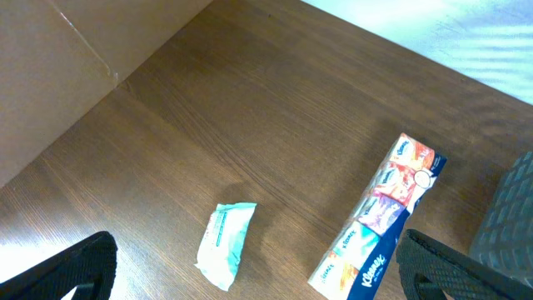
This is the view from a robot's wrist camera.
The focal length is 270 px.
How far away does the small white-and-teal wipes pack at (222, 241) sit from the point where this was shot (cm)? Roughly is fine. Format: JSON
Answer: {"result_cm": 39}
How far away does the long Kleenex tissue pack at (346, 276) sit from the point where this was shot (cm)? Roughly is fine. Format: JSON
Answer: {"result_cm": 35}
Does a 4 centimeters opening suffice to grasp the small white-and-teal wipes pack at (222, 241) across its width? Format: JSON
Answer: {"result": false}
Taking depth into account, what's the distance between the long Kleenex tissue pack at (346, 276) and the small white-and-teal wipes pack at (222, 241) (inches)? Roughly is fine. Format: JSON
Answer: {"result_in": 7}
